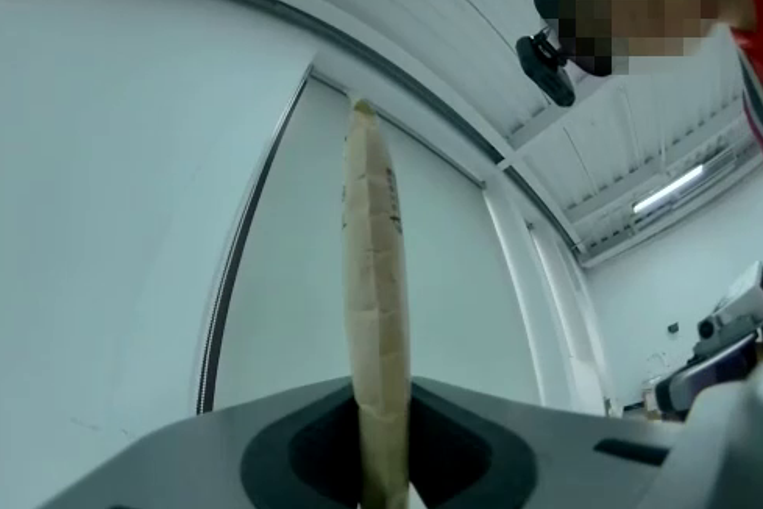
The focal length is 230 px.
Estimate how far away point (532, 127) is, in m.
1.63
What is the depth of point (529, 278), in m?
1.39
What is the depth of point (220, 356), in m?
0.39
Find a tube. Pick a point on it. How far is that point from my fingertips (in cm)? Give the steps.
Where the fingertips would meet: pixel (397, 367), depth ≈ 11.0 cm
Tube: pixel (373, 328), depth ≈ 8.0 cm
Ahead = object depth - fingertip depth = 8.0 - 11.0 = -3.0 cm
Right of the fingertips ≈ -1.1 cm
Down from the fingertips ≈ -2.9 cm
Total distance = √(ahead² + right² + down²) = √((-3.0)² + (-1.1)² + (-2.9)²) = 4.3 cm
